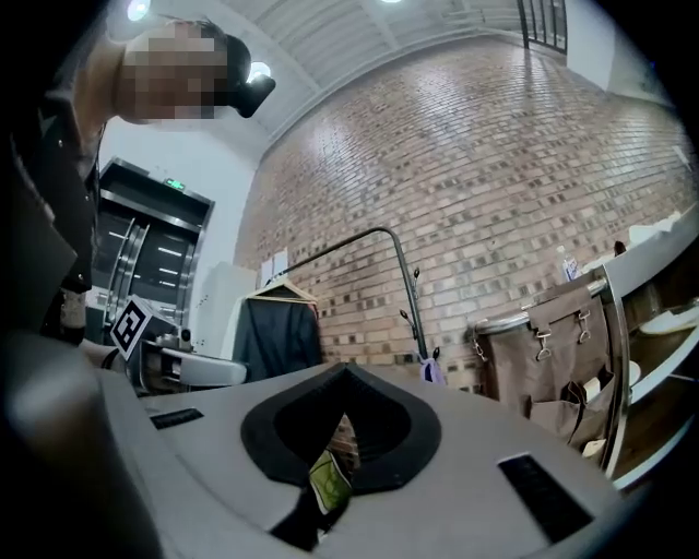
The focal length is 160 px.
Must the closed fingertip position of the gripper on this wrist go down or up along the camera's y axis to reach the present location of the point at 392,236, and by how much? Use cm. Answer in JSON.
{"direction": "up", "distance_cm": 24.1}

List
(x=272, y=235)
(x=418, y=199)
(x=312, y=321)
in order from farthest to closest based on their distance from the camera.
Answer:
1. (x=272, y=235)
2. (x=312, y=321)
3. (x=418, y=199)

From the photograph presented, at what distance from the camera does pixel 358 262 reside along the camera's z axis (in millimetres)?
1007

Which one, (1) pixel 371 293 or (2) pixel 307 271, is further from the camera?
(2) pixel 307 271

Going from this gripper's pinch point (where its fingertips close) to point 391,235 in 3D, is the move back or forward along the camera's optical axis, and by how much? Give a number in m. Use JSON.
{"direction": "forward", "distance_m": 0.570}

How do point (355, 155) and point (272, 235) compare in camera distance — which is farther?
point (272, 235)

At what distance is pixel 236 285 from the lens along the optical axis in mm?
1486

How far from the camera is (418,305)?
2.497ft

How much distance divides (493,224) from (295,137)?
3287mm

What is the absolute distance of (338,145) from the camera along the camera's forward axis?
1.47 m

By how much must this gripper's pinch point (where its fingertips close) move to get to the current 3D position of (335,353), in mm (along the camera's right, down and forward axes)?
(-79, 391, 852)

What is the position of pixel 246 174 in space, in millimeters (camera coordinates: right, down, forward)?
(-2201, -2269, 2808)

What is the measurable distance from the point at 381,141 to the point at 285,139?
8.912ft

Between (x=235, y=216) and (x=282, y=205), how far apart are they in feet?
4.90

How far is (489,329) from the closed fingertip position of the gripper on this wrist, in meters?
0.37

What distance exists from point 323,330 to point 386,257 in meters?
0.60

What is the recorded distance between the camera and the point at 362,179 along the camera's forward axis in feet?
3.79

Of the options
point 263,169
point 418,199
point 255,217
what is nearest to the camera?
point 418,199

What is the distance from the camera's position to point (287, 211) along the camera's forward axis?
164.1cm

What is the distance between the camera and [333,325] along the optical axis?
100.7 centimetres

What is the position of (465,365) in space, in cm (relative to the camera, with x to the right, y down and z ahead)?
(50.4, 36.8, 58.6)

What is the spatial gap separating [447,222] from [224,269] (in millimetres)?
1898

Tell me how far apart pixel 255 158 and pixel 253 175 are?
22.00 inches

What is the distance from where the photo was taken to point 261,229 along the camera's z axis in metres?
1.92

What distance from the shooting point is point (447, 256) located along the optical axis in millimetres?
732

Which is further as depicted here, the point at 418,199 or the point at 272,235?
the point at 272,235

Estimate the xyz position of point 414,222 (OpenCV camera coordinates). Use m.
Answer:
(0.361, -0.328, 0.860)
